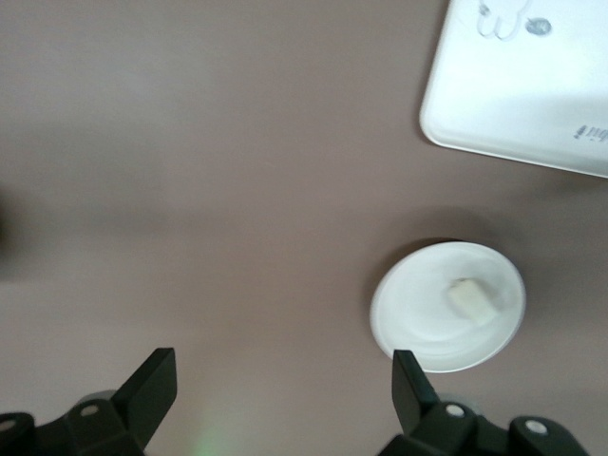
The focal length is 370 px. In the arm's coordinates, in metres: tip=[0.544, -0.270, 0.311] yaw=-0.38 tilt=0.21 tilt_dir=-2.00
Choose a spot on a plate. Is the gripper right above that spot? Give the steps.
Plate: at (416, 318)
Where the gripper would land: (300, 208)
Gap right in the image ~ 0.158 m
Gap up in the image ~ -0.164 m
Image right, in the arm's axes = (cos(yaw), sin(yaw)) = (cos(-0.38), sin(-0.38)) = (0.929, -0.371)
Image up, in the arm's axes = (-sin(yaw), cos(yaw)) = (0.371, 0.929)
Move = gap right * image right + gap up * image up = 0.158 * (0.929, -0.371) + (-0.164) * (0.371, 0.929) = (0.086, -0.211) m
Target = tip + move = (0.544, -0.270) + (0.086, -0.211) = (0.630, -0.481) m
Length of the move = sqrt(0.086**2 + (-0.211)**2) = 0.228 m
Lined up (within 0.02 m)? 0.228 >= 0.02, so no
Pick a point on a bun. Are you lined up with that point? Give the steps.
Bun: at (473, 296)
Where the gripper would land: (300, 208)
Gap right in the image ~ 0.232 m
Gap up in the image ~ -0.129 m
Image right, in the arm's axes = (cos(yaw), sin(yaw)) = (cos(-0.38), sin(-0.38)) = (0.929, -0.371)
Image up, in the arm's axes = (-sin(yaw), cos(yaw)) = (0.371, 0.929)
Move = gap right * image right + gap up * image up = 0.232 * (0.929, -0.371) + (-0.129) * (0.371, 0.929) = (0.168, -0.206) m
Target = tip + move = (0.544, -0.270) + (0.168, -0.206) = (0.712, -0.476) m
Length of the move = sqrt(0.168**2 + (-0.206)**2) = 0.266 m
Lined up (within 0.02 m)? 0.266 >= 0.02, so no
